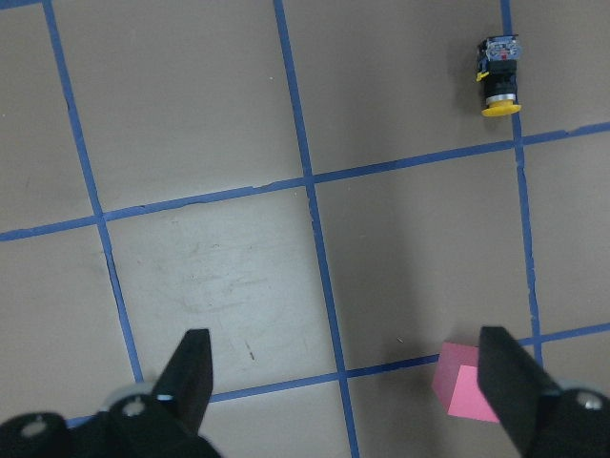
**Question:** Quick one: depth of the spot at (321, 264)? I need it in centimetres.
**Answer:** I'd say 51.4 centimetres.

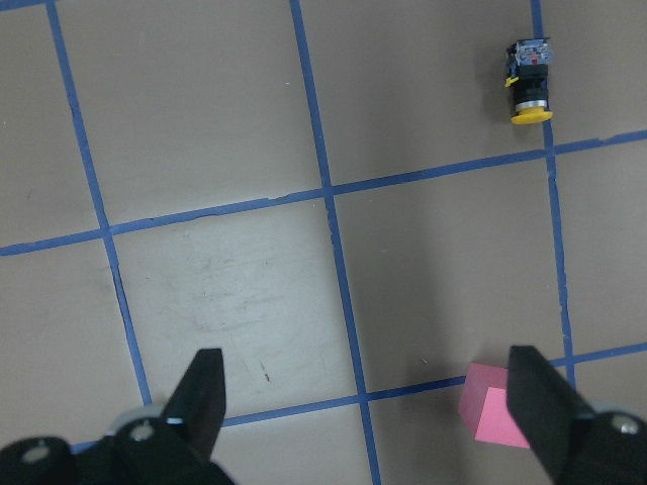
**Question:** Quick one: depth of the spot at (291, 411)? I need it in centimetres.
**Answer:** I'd say 53.5 centimetres.

